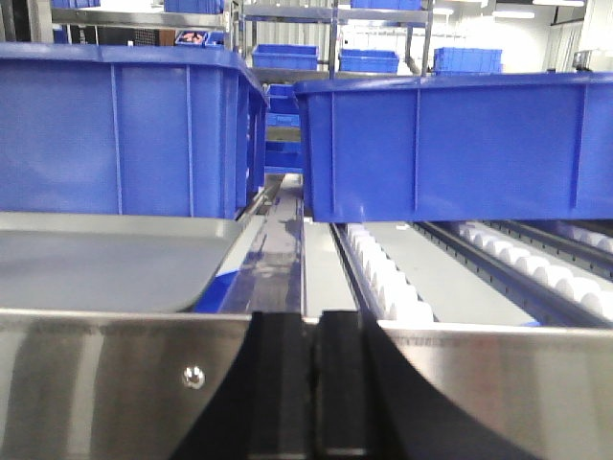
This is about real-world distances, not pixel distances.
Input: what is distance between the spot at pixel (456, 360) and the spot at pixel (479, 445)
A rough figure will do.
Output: 0.13 meters
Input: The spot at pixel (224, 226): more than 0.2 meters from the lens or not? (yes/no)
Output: yes
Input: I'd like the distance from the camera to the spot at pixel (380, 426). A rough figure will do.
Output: 0.08 meters
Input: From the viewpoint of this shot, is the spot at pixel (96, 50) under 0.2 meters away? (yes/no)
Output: no
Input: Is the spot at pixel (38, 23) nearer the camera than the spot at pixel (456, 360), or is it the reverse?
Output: the spot at pixel (456, 360)
